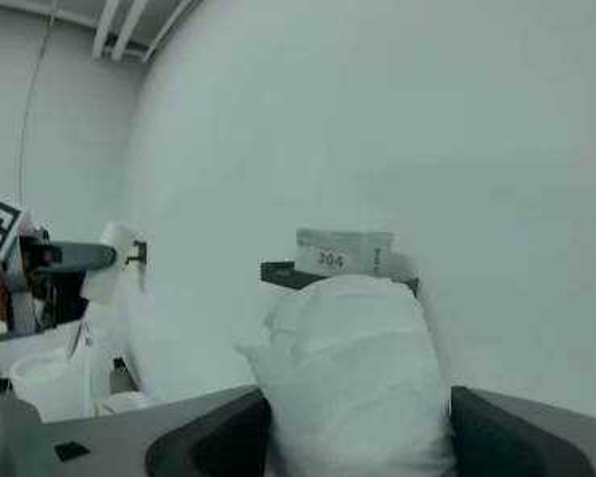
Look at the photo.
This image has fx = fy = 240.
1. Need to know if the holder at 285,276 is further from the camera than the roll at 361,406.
Yes.
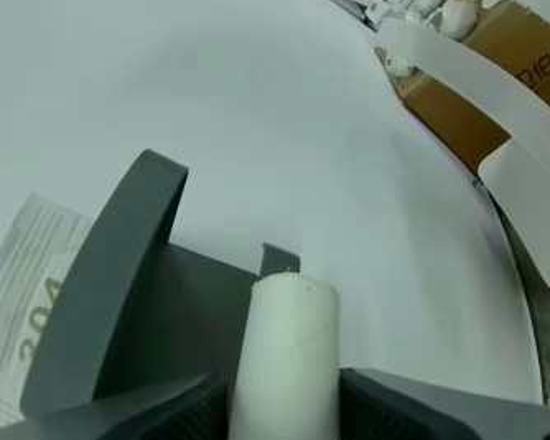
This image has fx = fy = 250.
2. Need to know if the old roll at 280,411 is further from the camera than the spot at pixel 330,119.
No.
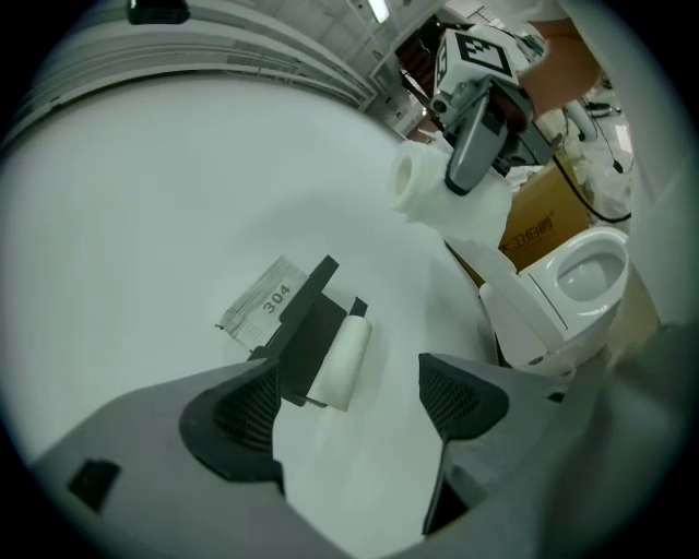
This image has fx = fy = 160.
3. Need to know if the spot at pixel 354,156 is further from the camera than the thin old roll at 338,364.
Yes.
